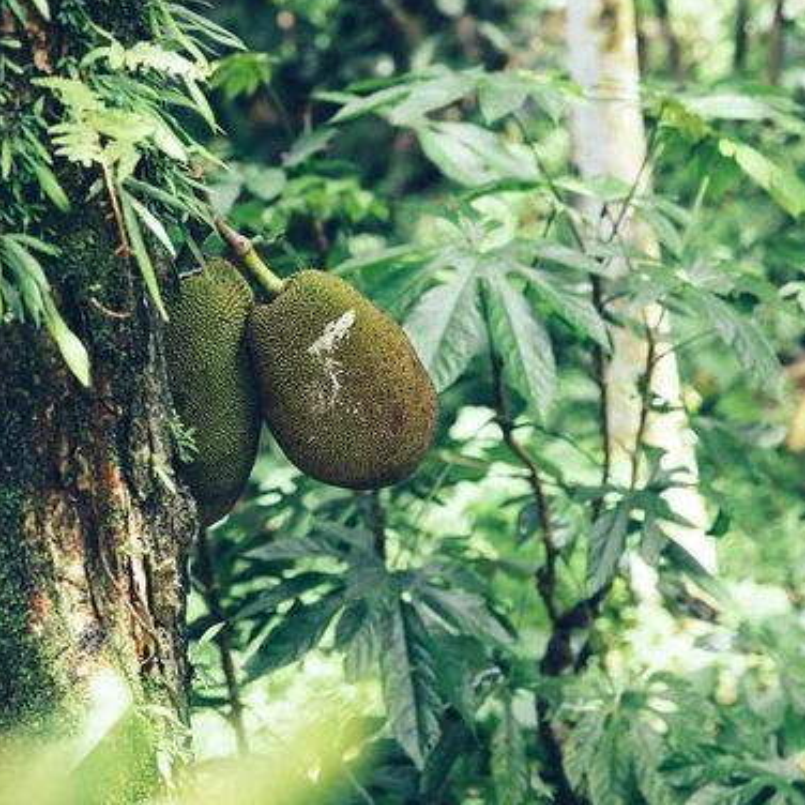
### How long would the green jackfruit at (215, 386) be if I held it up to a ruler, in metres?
It's 0.34 m long.

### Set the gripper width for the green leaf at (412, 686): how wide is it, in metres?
roughly 0.08 m

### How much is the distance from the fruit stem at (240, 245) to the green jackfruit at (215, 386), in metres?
Close to 0.21 m.

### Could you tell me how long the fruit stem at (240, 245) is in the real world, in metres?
It measures roughly 0.22 m.

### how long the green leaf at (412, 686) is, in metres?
Looks like 0.24 m.

